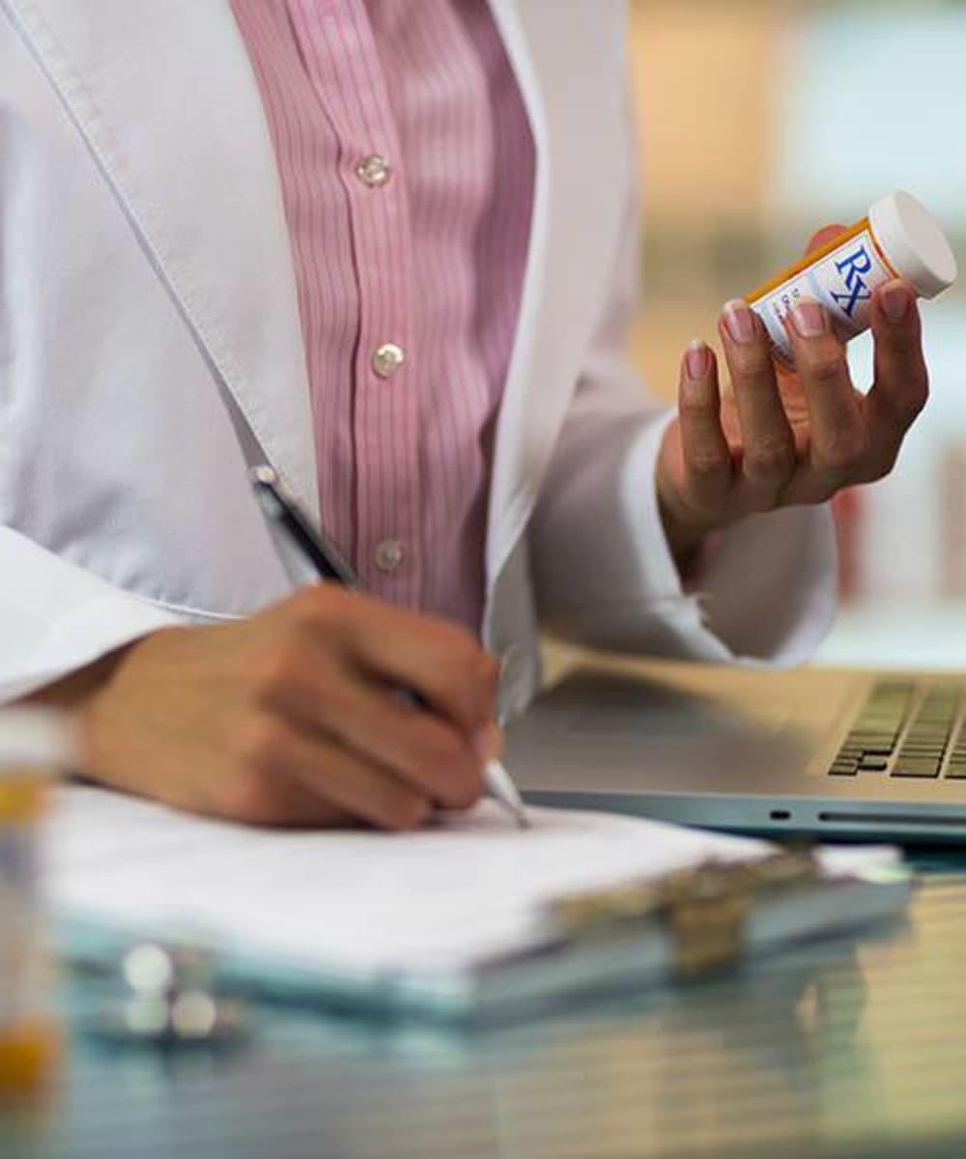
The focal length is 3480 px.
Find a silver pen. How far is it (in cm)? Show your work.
Location: (342, 575)
Edge pixels: (255, 467), (526, 825)
Size in pixels = √((526 - 255)² + (825 - 467)²) = 449 px
True size ≈ 14.7 cm
Depth = focal length · true size / size in pixels = 3480 · 14.7 / 449 = 113.9 cm
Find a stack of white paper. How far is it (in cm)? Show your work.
Location: (348, 881)
Edge pixels: (46, 881), (864, 858)
Size in pixels = √((864 - 46)² + (881 - 858)²) = 818 px
True size ≈ 23.9 cm
Depth = focal length · true size / size in pixels = 3480 · 23.9 / 818 = 101.7 cm
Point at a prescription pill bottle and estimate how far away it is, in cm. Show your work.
Location: (861, 268)
Edge pixels: (763, 320), (939, 230)
Size in pixels = √((939 - 763)² + (320 - 230)²) = 198 px
True size ≈ 7.4 cm
Depth = focal length · true size / size in pixels = 3480 · 7.4 / 198 = 130.1 cm
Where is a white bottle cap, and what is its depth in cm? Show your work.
Location: (914, 243)
Edge pixels: (884, 197), (944, 289)
Size in pixels = √((944 - 884)² + (289 - 197)²) = 110 px
True size ≈ 4.1 cm
Depth = focal length · true size / size in pixels = 3480 · 4.1 / 110 = 129.7 cm
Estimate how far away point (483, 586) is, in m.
1.604
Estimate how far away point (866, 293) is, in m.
1.317
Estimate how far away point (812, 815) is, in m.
1.237
